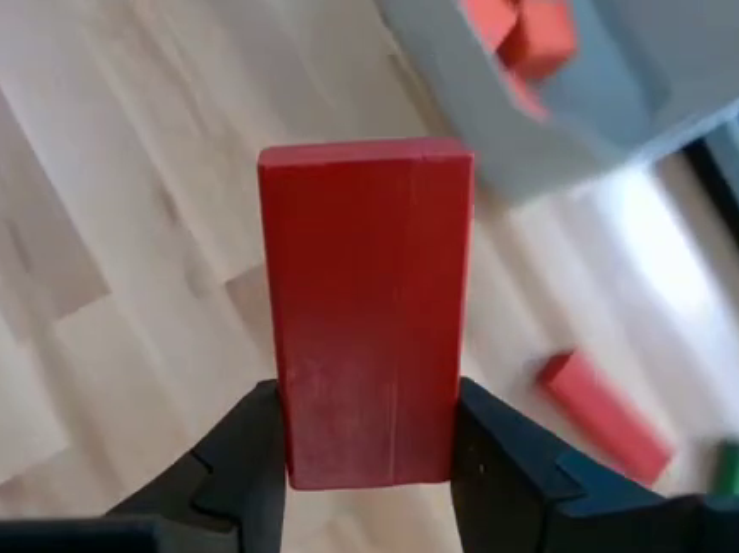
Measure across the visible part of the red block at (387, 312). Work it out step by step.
Physical span ≈ 2.9 cm
Endpoints: (274, 320), (463, 308)
Span in pixels = √((463 − 274)² + (320 − 308)²) = 189 px
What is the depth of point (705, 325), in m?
0.332
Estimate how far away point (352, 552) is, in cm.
26.1
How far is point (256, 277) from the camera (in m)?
0.268
